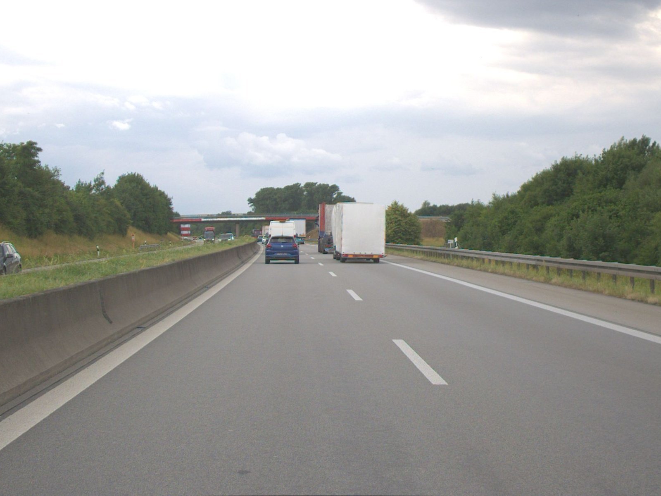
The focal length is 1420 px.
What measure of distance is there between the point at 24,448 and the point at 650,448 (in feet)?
14.4

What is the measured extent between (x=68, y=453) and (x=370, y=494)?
98.0 inches

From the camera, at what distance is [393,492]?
816 cm

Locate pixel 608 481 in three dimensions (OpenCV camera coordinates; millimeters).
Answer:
(1697, 1416, 8683)

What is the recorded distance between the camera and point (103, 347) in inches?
683

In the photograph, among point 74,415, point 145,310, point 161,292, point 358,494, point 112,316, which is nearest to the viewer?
point 358,494

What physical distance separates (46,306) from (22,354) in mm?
1583

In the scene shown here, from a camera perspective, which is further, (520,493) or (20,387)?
(20,387)

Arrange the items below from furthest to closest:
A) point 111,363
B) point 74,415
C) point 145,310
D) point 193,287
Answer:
1. point 193,287
2. point 145,310
3. point 111,363
4. point 74,415

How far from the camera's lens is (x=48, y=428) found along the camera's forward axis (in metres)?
10.8

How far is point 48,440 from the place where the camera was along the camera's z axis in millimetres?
10122

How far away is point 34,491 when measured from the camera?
826cm

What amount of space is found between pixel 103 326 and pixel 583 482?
10656mm

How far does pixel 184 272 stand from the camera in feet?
103

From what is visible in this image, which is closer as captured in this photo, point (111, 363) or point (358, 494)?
point (358, 494)

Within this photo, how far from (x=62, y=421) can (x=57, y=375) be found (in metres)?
3.12

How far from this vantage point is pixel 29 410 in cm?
1180

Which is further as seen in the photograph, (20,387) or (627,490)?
(20,387)

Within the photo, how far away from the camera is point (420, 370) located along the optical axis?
15.5m

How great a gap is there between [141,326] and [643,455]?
12.8 metres

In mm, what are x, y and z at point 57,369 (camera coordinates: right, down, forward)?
(-2767, 1222, 14305)

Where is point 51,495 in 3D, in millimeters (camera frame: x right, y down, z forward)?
(-1578, 1393, 7990)

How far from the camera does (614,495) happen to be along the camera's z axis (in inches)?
321
